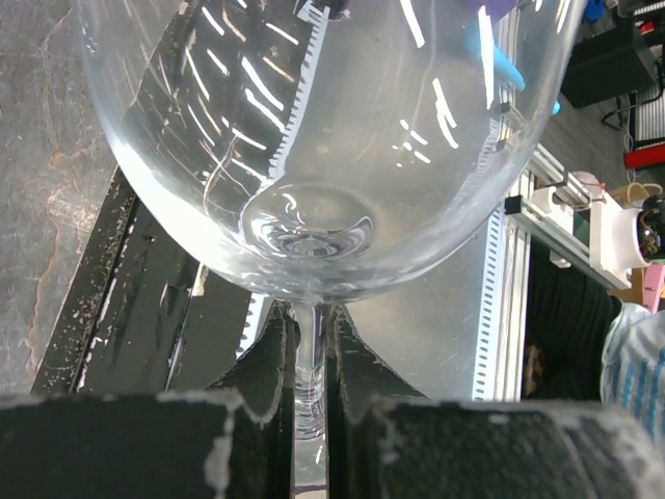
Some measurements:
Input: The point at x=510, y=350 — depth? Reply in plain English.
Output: Somewhere near 0.665 metres.
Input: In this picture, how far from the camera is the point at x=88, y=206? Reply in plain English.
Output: Estimated at 0.319 metres.
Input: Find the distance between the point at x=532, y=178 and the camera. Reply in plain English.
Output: Roughly 0.759 metres from the viewpoint.
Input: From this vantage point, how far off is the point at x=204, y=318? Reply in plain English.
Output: Depth: 0.362 metres.
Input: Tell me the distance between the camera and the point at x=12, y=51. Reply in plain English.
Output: I'd say 0.298 metres.
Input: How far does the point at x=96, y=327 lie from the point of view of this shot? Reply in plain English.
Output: Estimated at 0.313 metres.
